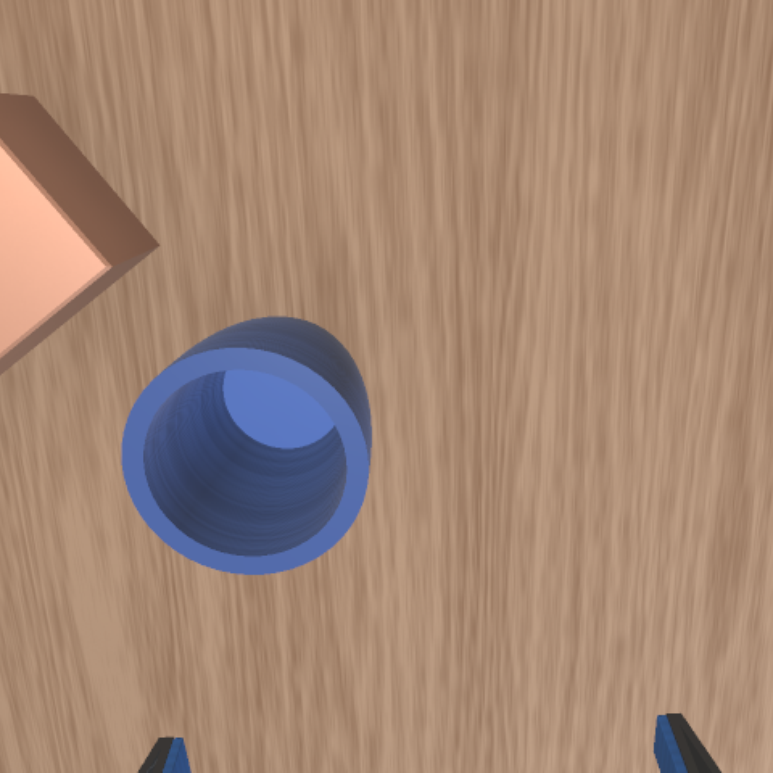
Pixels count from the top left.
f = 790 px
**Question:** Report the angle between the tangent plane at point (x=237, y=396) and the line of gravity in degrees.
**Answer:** 90

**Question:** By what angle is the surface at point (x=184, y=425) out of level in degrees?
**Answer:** 85

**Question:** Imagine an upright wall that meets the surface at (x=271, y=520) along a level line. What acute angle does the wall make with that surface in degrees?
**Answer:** 3

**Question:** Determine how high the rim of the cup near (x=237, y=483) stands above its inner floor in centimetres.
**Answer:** 5.1

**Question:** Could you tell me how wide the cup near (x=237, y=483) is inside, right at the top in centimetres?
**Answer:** 4.3

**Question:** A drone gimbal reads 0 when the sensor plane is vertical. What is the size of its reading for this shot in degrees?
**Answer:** 72

